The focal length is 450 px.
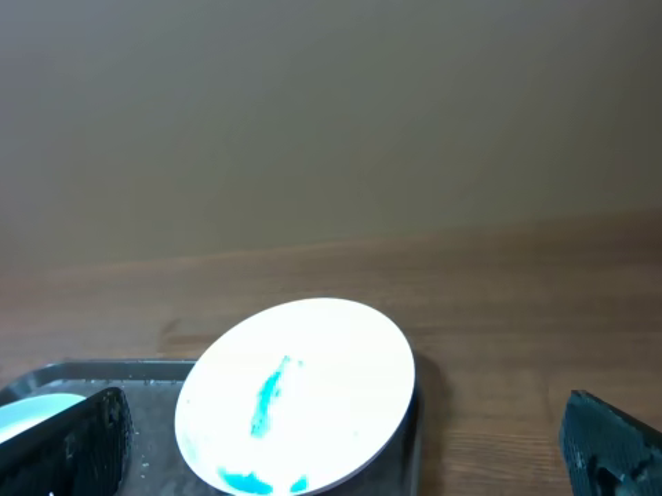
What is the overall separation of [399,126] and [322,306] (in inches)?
10.62

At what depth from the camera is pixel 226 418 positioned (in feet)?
1.12

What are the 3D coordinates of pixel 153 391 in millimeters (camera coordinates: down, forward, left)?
(131, 410, 160)

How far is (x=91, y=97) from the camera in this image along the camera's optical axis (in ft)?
2.00

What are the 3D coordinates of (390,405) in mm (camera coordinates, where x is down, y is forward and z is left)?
(111, 313, -42)

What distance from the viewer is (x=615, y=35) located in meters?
0.47

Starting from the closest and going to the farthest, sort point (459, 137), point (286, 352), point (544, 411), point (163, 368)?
point (544, 411), point (286, 352), point (163, 368), point (459, 137)

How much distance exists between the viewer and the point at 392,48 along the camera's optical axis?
517mm

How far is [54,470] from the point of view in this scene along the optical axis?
0.239 ft

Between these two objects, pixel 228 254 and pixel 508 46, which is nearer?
pixel 508 46

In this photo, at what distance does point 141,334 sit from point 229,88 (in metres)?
0.32

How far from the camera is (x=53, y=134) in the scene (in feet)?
2.12

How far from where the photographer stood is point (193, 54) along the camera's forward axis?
1.837 ft

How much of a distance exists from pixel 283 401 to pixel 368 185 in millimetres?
331

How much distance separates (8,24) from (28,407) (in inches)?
19.27

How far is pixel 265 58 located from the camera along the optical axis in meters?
0.55

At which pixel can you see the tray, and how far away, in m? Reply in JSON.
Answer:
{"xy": [116, 372], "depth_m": 0.441}

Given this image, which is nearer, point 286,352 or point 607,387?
point 607,387
